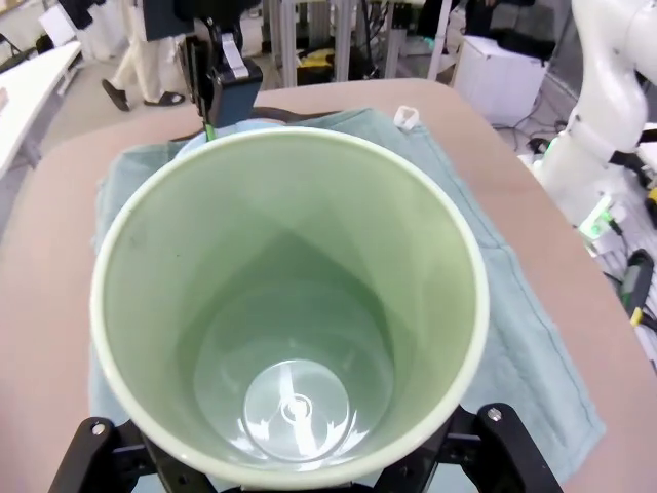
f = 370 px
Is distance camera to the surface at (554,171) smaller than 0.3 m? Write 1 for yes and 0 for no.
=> 0
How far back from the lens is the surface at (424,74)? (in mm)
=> 2316 mm
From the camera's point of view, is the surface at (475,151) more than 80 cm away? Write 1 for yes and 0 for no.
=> 0
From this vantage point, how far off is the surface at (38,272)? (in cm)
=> 29 cm
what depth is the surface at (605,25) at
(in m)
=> 0.31 m
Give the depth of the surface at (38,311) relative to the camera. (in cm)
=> 26 cm
